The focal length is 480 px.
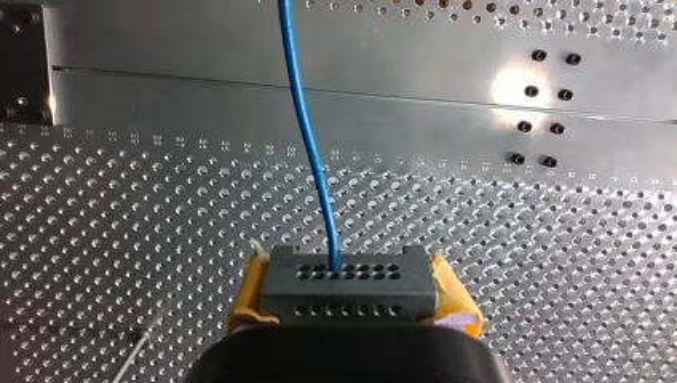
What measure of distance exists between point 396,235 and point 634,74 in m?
0.25

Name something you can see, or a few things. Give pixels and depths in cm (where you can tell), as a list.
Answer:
- perforated tabletop [120, 208]: 45.2 cm
- dark grey connector [348, 300]
- blue cable [305, 120]

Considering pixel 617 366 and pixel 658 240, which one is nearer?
pixel 658 240

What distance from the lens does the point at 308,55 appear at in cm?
41.2

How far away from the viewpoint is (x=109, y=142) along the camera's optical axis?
434 mm

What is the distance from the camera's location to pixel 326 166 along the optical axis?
443mm

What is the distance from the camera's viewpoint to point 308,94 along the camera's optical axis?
1.387 feet

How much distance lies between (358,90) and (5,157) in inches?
12.79

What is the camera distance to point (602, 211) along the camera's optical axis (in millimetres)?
459

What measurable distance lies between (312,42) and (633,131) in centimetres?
29.8

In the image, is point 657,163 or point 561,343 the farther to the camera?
point 561,343

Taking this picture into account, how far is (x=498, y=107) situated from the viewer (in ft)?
1.41

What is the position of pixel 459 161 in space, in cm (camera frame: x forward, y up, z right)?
(44.3, 4.0, 10.9)

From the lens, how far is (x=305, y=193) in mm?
450

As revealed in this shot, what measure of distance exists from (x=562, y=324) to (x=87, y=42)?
521 millimetres

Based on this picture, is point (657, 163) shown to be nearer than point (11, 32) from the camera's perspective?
No

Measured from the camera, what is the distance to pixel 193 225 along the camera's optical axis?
18.05 inches

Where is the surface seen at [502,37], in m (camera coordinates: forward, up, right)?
(0.410, 0.142, 0.137)
